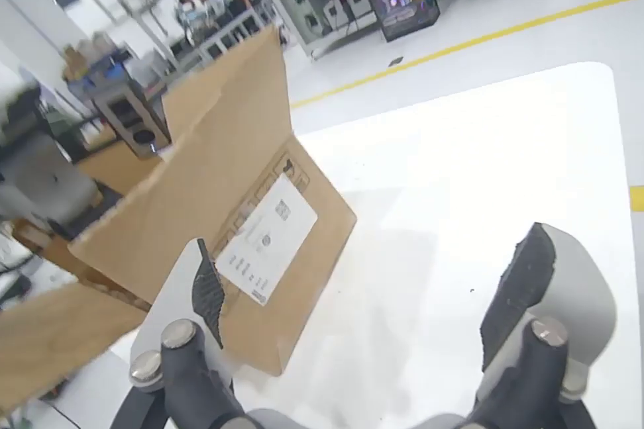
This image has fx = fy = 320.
Input: What does the small white label measure lengthwise, in m? Just the number.
Output: 0.127
